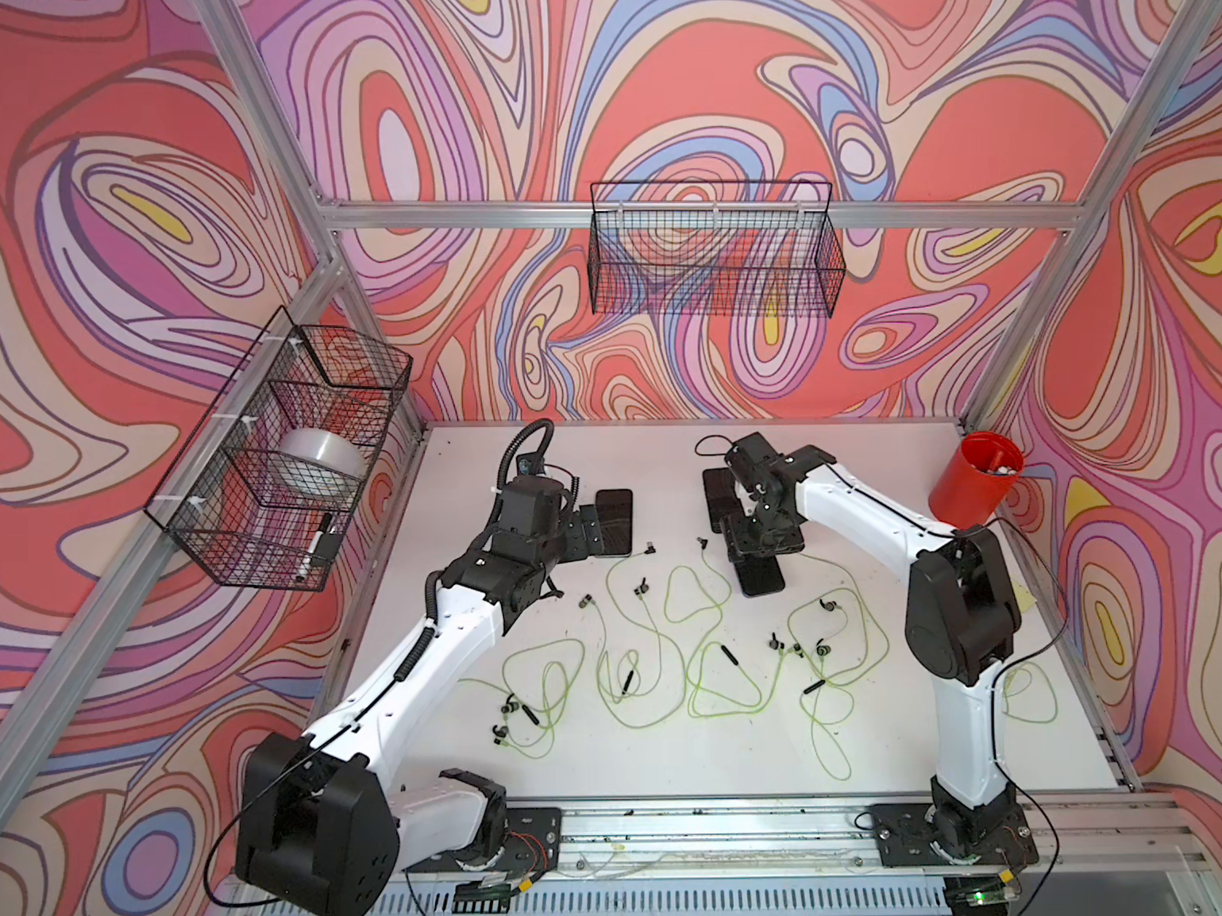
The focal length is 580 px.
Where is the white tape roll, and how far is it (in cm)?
(316, 458), 74.3 cm
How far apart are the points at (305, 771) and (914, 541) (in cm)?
54.9
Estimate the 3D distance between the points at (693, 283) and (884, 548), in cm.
62.6
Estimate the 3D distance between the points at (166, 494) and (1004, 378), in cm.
133.2
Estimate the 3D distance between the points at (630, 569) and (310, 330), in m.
0.605
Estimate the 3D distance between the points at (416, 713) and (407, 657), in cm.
4.4
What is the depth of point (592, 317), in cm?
107.8
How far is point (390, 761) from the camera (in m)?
0.430
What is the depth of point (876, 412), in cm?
126.2
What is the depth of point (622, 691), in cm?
87.1
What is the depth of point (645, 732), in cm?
85.0
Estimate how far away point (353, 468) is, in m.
0.732
